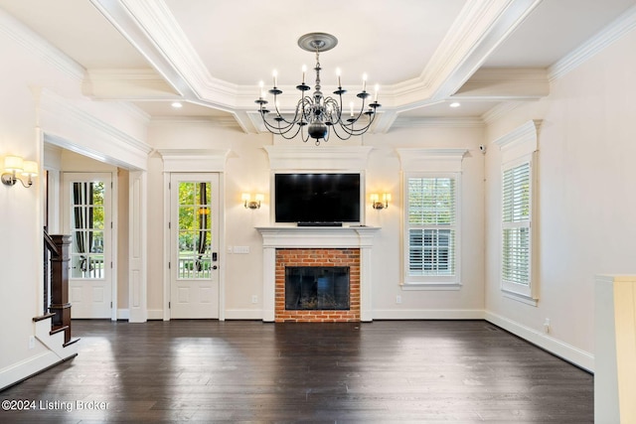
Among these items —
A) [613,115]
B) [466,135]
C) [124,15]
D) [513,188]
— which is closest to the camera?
[124,15]

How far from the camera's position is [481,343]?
4.89 meters

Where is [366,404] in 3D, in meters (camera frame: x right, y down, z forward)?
(0.39, 1.55, 3.13)

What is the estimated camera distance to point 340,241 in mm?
6164

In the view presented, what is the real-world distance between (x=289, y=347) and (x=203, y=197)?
2.90 m

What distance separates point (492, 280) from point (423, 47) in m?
3.70

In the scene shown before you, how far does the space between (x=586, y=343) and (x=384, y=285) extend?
286cm

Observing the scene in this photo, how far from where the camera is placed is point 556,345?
4352mm

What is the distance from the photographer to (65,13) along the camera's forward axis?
3.33 metres

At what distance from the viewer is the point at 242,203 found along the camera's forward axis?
6277 mm

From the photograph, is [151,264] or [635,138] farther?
[151,264]

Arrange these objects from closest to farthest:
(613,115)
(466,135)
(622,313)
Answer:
1. (622,313)
2. (613,115)
3. (466,135)

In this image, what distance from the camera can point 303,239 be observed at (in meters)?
6.15

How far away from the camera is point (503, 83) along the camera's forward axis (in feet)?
15.1

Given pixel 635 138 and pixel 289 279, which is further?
pixel 289 279

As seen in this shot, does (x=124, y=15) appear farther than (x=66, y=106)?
No

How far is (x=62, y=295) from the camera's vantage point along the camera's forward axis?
4.43 metres

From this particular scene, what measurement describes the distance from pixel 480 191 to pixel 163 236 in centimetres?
514

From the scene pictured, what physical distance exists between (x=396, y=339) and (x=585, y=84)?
356 cm

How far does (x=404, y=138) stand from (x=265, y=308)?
349cm

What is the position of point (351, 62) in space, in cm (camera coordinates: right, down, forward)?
(38, -170, 442)

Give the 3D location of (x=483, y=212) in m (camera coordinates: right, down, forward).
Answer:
(2.65, 0.02, 6.27)

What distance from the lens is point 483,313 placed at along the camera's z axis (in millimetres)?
6195
